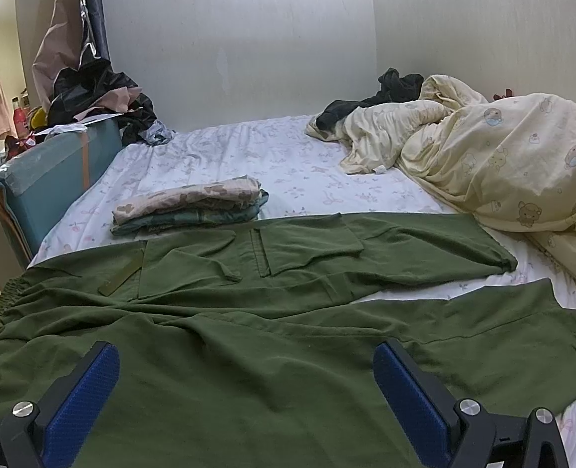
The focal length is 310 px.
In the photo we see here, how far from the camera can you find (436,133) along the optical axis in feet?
2.411

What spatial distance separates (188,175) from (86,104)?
1.822 ft

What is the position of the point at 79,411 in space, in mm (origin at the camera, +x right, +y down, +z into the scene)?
(-61, 53, 65)

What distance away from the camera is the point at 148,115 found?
126.4cm

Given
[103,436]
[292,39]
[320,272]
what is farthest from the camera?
[292,39]

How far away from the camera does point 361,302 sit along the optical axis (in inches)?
15.22

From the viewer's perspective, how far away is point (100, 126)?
0.932 meters

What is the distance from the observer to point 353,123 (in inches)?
43.28

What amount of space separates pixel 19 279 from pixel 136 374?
34.1 cm

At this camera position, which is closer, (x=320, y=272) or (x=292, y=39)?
(x=320, y=272)

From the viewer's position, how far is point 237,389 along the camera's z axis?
28.5cm

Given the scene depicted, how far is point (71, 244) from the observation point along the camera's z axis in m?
0.522

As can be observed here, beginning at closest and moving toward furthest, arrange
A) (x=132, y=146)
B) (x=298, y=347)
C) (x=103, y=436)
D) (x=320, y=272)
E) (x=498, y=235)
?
(x=103, y=436), (x=298, y=347), (x=320, y=272), (x=498, y=235), (x=132, y=146)

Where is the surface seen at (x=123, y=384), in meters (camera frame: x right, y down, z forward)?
(-0.173, 0.162, 0.267)

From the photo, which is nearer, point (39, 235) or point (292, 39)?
point (39, 235)

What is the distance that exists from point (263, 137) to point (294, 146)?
0.175 metres

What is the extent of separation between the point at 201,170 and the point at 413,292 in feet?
2.357

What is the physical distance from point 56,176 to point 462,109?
3.349 feet

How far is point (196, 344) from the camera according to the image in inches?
12.53

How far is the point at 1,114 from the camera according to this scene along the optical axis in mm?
1768

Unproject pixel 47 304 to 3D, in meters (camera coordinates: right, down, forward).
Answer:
(-0.371, 0.106, 0.361)

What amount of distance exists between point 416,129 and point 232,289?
0.766 meters

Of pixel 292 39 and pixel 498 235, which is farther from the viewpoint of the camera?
pixel 292 39
